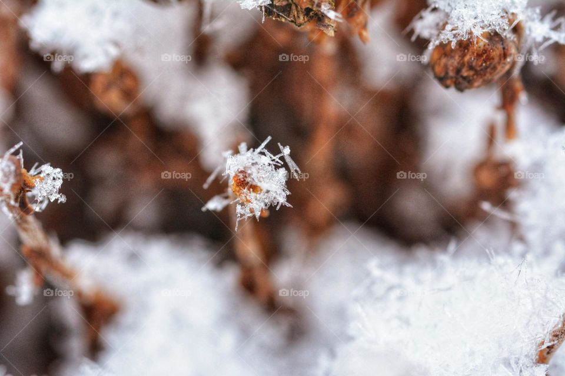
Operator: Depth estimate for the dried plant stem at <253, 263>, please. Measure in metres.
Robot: 0.075
